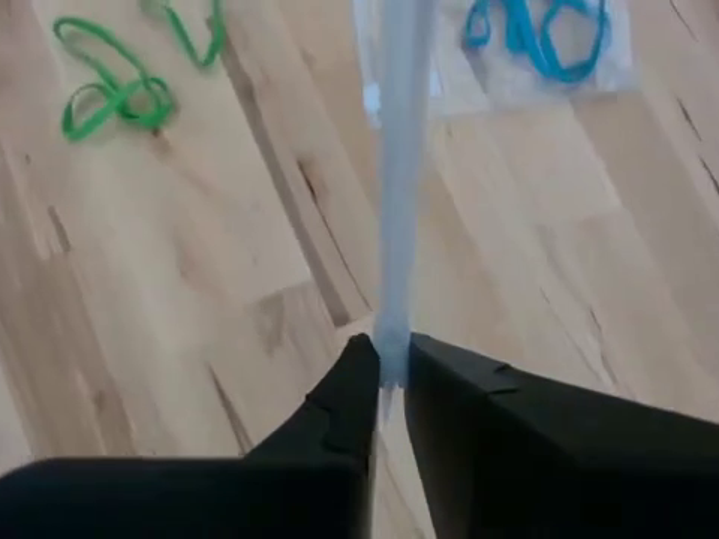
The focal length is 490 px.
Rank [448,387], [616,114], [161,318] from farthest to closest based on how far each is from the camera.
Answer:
[616,114]
[161,318]
[448,387]

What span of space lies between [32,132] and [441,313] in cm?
24.9

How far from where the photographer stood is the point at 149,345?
0.25 m

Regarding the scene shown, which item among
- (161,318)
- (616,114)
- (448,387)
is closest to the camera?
(448,387)

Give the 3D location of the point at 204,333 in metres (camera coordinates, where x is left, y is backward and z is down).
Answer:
(0.083, -0.255, 0.034)

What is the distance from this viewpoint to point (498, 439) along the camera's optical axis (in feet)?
0.19

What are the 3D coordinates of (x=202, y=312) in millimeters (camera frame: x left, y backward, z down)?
(84, -257, 23)

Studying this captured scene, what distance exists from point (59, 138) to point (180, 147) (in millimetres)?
69

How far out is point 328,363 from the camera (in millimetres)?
257

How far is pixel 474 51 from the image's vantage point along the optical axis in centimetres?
28.3

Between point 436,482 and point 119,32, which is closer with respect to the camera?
point 436,482

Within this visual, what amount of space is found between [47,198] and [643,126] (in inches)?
13.30

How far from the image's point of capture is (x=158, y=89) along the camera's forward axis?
0.27m

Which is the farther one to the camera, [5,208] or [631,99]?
[631,99]

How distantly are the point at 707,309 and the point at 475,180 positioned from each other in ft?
0.47

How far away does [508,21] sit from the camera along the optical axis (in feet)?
0.93

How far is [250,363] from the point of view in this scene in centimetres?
25.5

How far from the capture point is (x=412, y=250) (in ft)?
0.87

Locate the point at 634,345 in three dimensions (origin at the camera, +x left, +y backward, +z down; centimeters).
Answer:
(-14.8, -26.7, 4.1)

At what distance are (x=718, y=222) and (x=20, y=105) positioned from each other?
398 mm

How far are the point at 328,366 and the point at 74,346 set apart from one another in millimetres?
136

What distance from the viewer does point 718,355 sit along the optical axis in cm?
26.9
